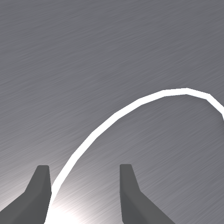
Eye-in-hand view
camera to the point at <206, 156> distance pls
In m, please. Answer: 0.210 meters
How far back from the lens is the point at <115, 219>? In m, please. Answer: 0.178 meters
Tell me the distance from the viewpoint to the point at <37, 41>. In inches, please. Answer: 8.9 inches
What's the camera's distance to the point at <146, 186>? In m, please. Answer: 0.191 meters
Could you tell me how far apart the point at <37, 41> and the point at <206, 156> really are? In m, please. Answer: 0.150 meters
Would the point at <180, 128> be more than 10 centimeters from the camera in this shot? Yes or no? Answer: yes
